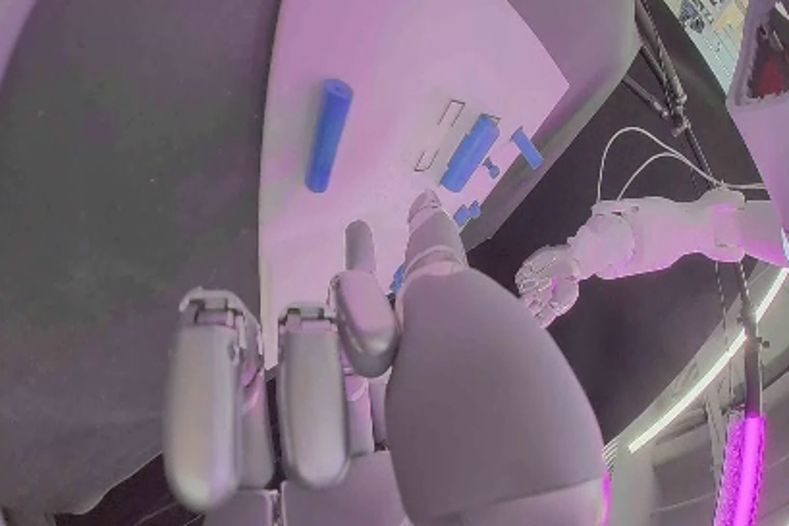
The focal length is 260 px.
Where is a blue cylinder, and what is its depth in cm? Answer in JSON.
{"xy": [336, 97], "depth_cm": 9.9}
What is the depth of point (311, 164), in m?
0.124
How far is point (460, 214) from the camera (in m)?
0.352
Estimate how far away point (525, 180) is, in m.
0.569
